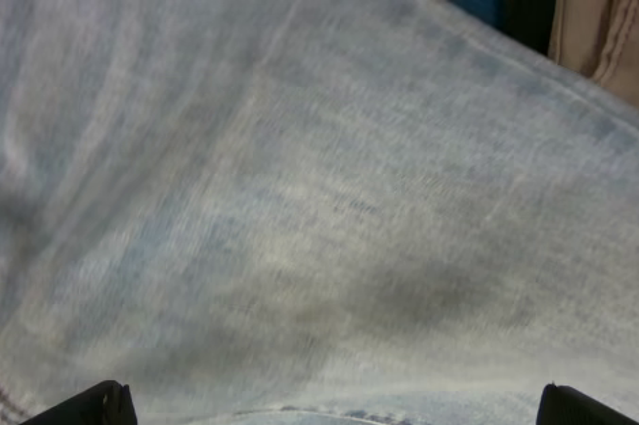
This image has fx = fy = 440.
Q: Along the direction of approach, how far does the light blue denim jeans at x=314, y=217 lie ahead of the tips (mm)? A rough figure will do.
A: 118
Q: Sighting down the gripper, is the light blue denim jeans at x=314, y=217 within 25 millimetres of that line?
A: Yes
